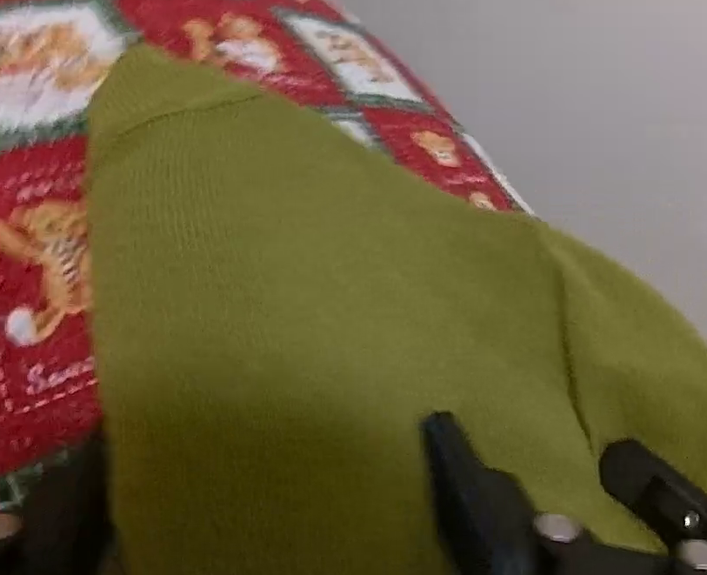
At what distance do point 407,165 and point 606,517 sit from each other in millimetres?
176

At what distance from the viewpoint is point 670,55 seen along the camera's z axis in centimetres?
79.1

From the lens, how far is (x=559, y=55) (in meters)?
0.956

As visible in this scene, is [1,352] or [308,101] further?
[308,101]

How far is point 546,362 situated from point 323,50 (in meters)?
0.213

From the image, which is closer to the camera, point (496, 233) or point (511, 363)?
point (511, 363)

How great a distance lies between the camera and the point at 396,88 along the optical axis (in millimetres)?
314

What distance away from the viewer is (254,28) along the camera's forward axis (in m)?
0.249

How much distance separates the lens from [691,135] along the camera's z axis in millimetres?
818

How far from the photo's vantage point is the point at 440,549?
9.1 cm

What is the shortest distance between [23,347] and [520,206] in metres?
0.283

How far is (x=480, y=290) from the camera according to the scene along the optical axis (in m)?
0.150

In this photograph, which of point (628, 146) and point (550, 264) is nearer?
point (550, 264)

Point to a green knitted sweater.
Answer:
(327,257)

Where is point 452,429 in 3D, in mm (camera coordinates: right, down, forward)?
(21, 29, 105)

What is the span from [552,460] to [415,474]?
0.184ft

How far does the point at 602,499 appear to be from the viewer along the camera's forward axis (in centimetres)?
13.6

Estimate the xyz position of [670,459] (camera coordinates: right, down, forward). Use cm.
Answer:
(10.8, 5.5, 14.8)
